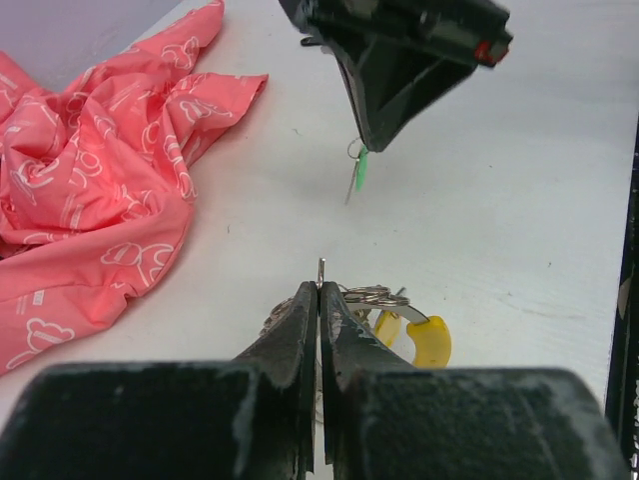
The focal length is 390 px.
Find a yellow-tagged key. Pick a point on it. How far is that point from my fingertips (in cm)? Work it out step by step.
Where the fingertips would meet: pixel (319, 289), depth ≈ 14.9 cm
Yellow-tagged key: pixel (431, 335), depth ≈ 18.6 cm
Forward = object depth − fingertip depth = 18.6 − 14.9 = 3.7 cm
Right of the fingertips ≈ 5.3 cm
Down from the fingertips ≈ 2.7 cm
Total distance = √(forward² + right² + down²) = √(3.7² + 5.3² + 2.7²) = 7.0 cm
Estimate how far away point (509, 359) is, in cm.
25.1
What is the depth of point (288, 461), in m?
0.056
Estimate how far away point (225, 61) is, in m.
0.538
